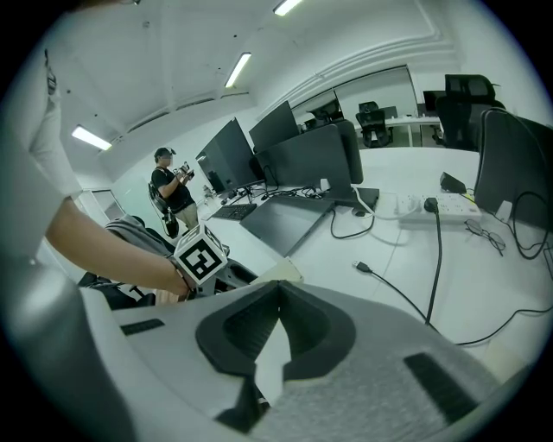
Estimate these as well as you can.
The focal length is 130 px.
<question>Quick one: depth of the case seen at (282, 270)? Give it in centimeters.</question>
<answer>29 cm</answer>
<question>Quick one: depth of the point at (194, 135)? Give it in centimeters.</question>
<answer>312 cm</answer>
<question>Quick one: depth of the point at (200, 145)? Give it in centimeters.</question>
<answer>326 cm</answer>
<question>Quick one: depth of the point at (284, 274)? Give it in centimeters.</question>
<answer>28 cm</answer>
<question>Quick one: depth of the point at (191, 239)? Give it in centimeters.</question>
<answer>18 cm</answer>
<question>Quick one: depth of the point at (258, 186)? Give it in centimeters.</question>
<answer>106 cm</answer>
